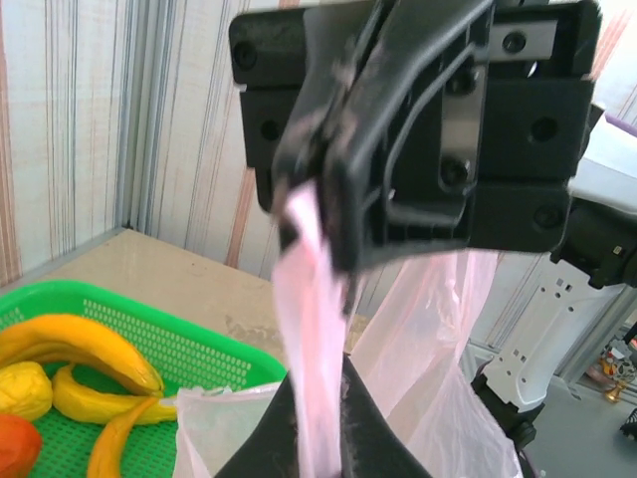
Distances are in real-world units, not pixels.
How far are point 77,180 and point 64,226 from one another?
0.297 feet

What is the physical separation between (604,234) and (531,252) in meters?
0.34

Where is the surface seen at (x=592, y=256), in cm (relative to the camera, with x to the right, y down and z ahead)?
(27.8, 2.0, 38.3)

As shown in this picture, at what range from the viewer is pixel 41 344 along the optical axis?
443mm

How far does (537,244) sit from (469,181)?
0.03 meters

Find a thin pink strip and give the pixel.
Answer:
[305, 329]

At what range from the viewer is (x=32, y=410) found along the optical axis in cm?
41.6

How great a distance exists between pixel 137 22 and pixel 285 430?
0.85 meters

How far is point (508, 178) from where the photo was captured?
11.0 centimetres

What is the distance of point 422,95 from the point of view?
89 mm

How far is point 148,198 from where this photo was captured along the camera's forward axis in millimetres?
891

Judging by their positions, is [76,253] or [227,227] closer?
[76,253]

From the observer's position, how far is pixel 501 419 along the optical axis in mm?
482

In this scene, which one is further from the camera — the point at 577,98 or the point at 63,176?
the point at 63,176

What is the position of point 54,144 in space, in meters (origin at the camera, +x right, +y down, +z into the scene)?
(-0.437, -0.154, 0.644)

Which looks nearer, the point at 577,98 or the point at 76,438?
the point at 577,98

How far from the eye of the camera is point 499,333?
0.83 m

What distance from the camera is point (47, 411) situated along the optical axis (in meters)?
0.45
